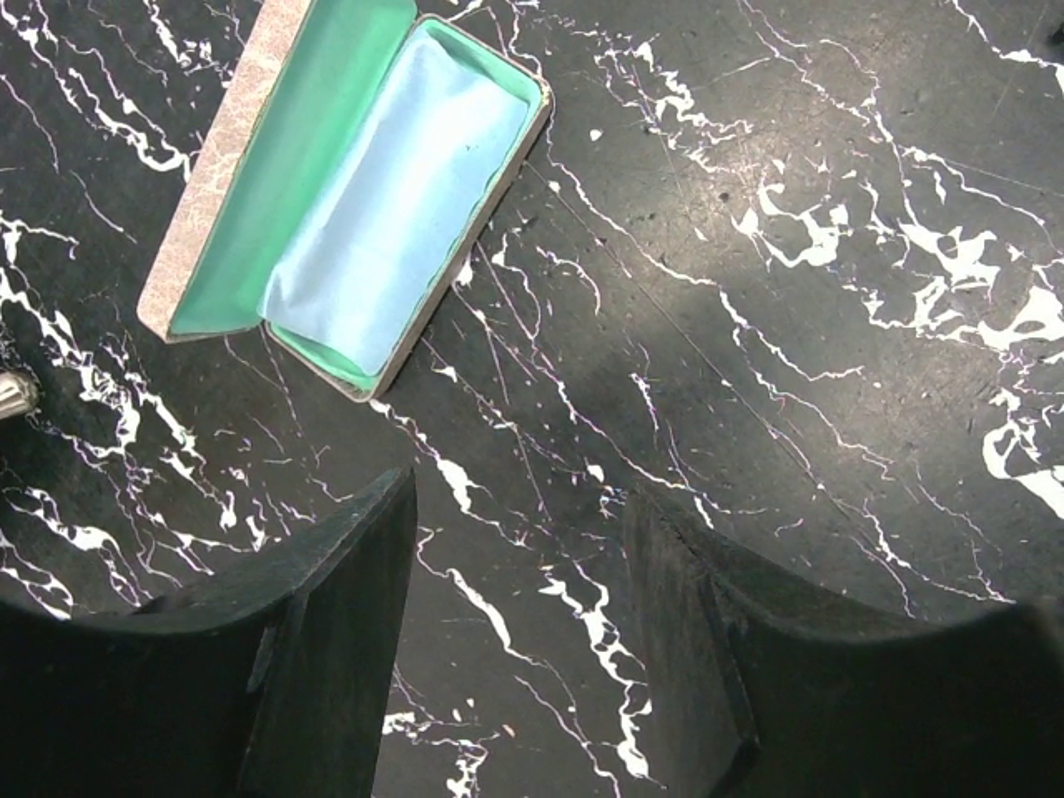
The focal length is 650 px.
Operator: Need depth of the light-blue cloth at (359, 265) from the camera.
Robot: 0.297 m
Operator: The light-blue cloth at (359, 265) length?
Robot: 0.140 m
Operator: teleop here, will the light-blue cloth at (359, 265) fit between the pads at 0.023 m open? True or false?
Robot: False
